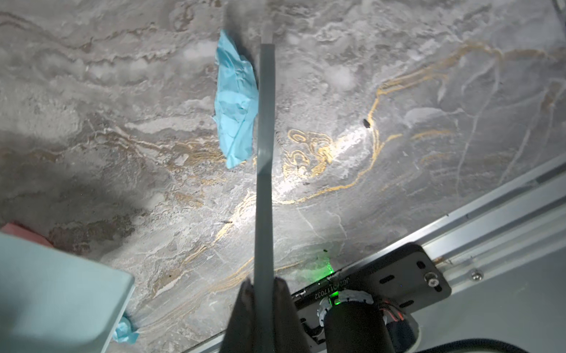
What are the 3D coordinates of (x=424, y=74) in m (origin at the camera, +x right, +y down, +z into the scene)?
(0.106, -0.073, 0.190)

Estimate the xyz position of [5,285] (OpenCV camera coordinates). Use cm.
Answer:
(-23.7, 8.8, 19.5)

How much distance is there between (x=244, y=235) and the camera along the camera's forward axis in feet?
0.859

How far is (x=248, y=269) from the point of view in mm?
283

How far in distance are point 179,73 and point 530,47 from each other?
0.260m

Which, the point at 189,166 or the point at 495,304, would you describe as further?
the point at 495,304

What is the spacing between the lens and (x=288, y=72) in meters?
0.190

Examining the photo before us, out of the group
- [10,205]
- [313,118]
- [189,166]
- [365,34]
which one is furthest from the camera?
[10,205]

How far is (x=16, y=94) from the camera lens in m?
0.199

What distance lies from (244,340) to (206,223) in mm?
202

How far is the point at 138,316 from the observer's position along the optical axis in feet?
1.077

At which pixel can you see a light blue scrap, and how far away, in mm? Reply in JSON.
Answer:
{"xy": [235, 102], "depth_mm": 191}

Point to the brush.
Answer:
(264, 170)

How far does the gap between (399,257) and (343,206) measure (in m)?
0.081

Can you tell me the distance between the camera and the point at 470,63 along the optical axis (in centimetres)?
18.6

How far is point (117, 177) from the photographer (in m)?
0.235

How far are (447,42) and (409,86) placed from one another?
0.115 feet

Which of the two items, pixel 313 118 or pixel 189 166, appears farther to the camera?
pixel 189 166

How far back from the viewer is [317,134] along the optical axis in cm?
21.2
